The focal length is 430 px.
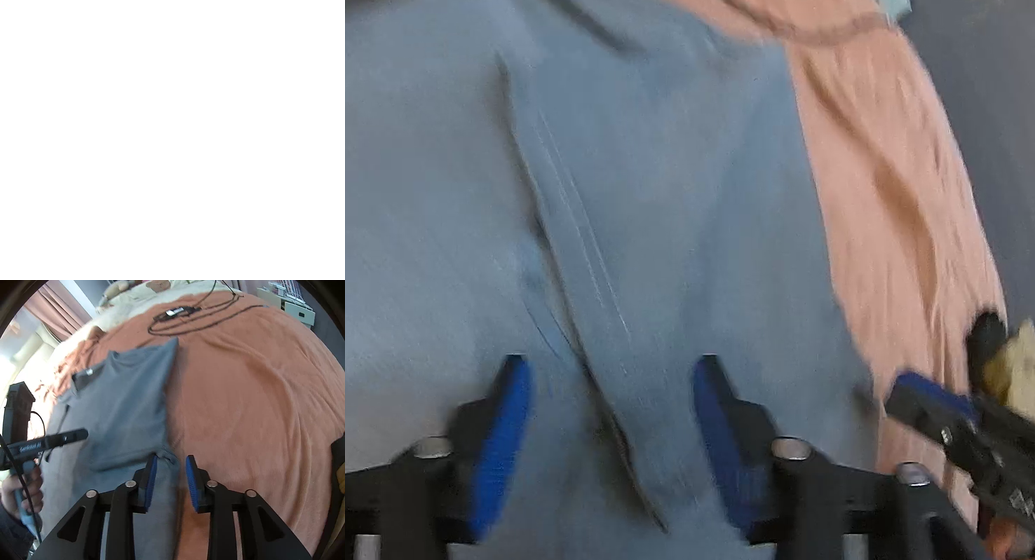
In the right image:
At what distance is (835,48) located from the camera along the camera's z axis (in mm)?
318

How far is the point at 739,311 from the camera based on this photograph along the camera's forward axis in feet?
0.640

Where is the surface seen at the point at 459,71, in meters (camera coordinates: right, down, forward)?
(-0.097, -0.091, 0.150)

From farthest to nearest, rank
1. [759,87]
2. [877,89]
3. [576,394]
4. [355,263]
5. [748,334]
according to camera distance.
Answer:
[877,89] → [759,87] → [748,334] → [576,394] → [355,263]

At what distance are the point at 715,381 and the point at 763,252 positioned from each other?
0.112 m

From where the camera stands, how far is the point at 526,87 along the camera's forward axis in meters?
0.166

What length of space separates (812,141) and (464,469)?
0.900 ft

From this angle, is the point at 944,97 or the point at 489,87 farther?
the point at 944,97

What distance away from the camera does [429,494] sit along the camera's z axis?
6.1cm

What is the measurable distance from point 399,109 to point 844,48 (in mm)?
348

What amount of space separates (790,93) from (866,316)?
0.492 feet

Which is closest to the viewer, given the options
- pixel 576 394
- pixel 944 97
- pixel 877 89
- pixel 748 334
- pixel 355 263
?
pixel 355 263

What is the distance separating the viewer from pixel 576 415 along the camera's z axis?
0.490 ft

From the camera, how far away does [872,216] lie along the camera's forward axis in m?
0.292

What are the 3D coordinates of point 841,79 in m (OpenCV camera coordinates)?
(0.130, -0.158, 0.310)

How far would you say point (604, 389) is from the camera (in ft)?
0.504

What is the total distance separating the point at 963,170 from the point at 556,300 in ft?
1.678

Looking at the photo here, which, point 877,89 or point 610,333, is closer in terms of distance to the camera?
point 610,333

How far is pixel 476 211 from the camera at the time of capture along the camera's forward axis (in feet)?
0.476

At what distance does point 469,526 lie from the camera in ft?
0.203

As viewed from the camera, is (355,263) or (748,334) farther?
(748,334)

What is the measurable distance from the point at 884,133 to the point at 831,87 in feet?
0.214

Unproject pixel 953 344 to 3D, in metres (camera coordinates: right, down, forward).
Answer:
(0.227, 0.057, 0.314)
